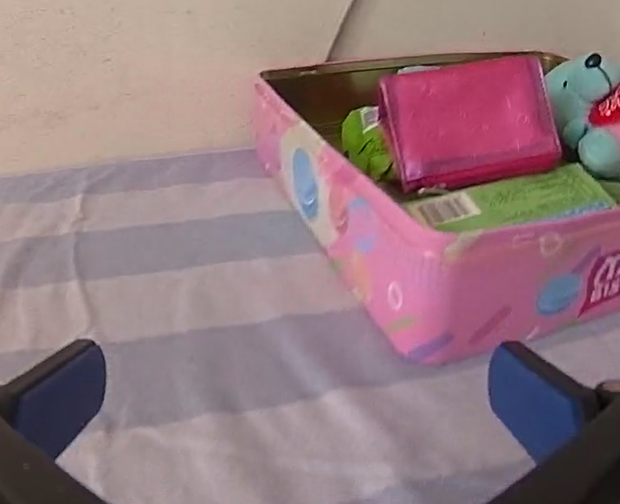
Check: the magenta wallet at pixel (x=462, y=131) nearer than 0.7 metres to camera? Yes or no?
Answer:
yes
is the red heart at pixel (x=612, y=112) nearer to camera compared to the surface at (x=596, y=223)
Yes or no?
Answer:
no
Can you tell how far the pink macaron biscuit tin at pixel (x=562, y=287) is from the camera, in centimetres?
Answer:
Close to 30.9 centimetres.
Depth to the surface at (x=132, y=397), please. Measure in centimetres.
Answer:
28.5 centimetres from the camera.
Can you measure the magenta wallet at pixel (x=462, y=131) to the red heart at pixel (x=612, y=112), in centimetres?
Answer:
Best guess: 10.9 centimetres.
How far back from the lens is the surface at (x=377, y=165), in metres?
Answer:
Estimated at 0.399 metres.
